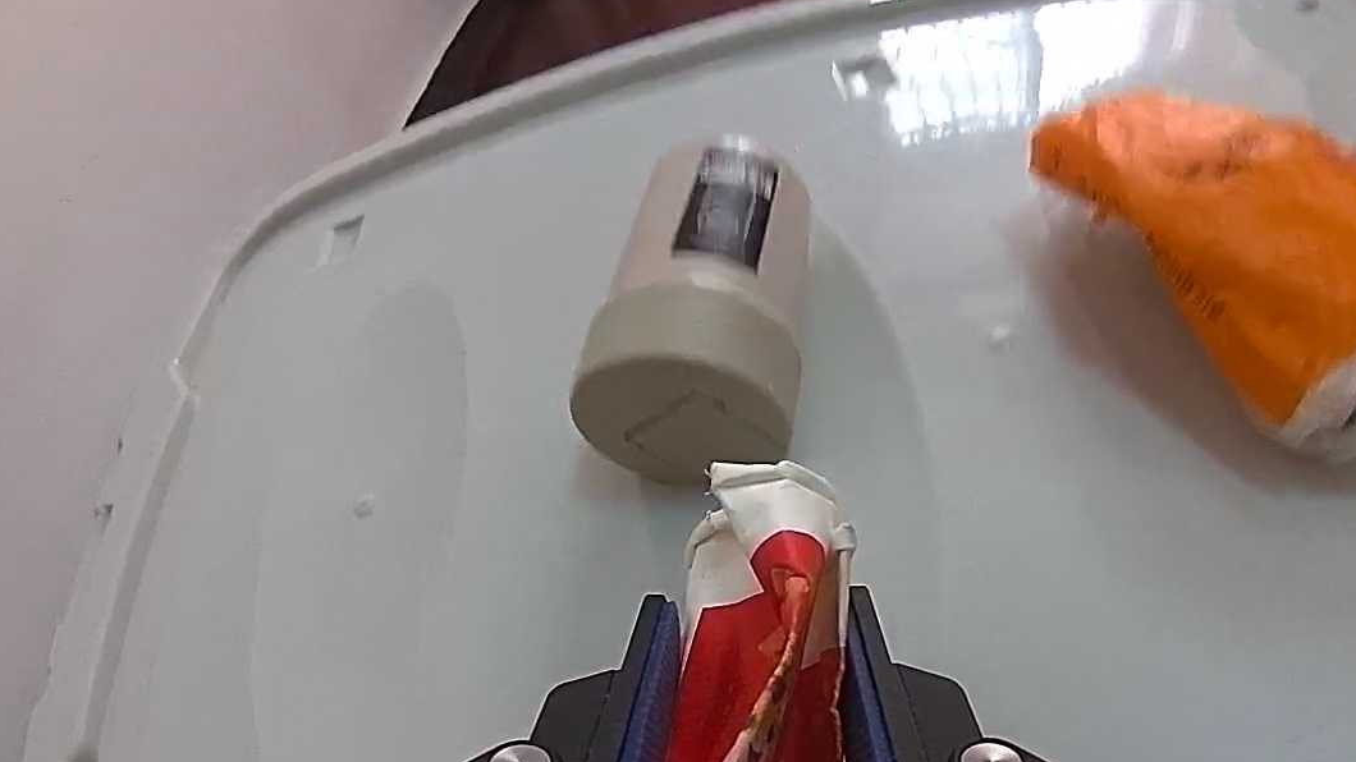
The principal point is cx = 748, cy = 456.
Tell me the x, y and z of the white plastic lid as seen from the camera, in m, with x right, y up, z backward.
Answer:
(-0.109, -0.018, -0.201)
Give the 3D coordinates of the crumpled red-and-white wrapper relative to the camera origin, in m, with the axis convention x right, y up, z backward.
Answer:
(-0.001, -0.034, -0.084)
